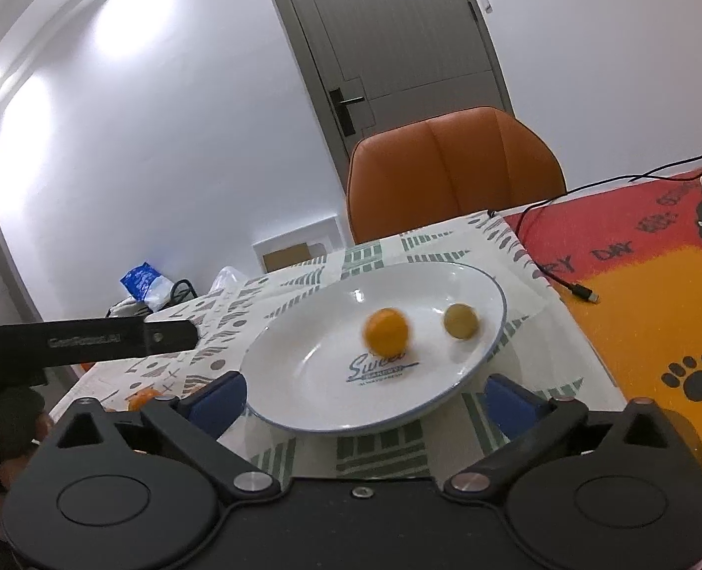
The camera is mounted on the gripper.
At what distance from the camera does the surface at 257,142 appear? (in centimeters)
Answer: 165.9
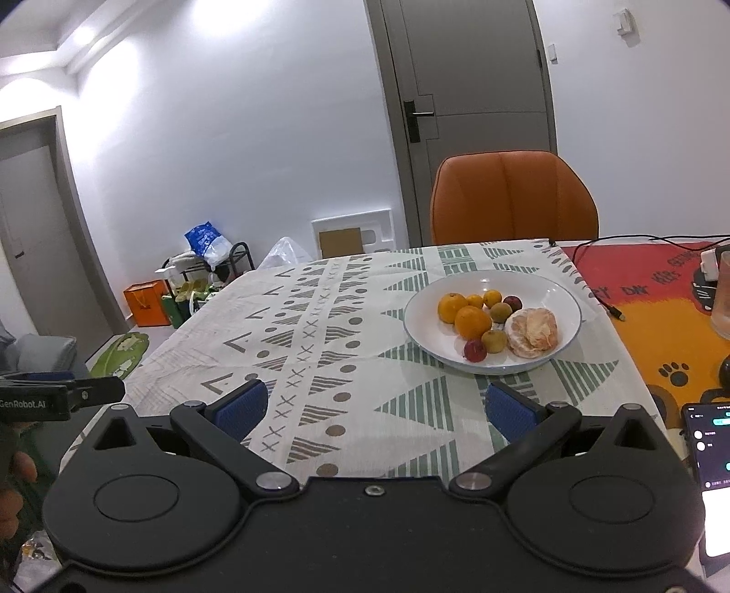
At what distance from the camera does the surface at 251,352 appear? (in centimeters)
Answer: 44.5
